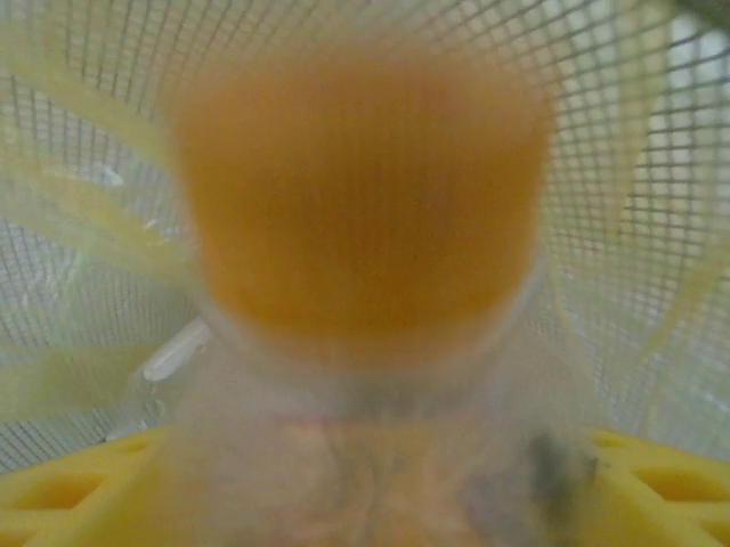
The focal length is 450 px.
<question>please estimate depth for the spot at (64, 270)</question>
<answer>About 15.3cm.</answer>
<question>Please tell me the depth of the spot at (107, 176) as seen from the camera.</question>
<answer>About 13.4cm.</answer>
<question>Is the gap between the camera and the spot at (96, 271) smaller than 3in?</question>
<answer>Nope.</answer>
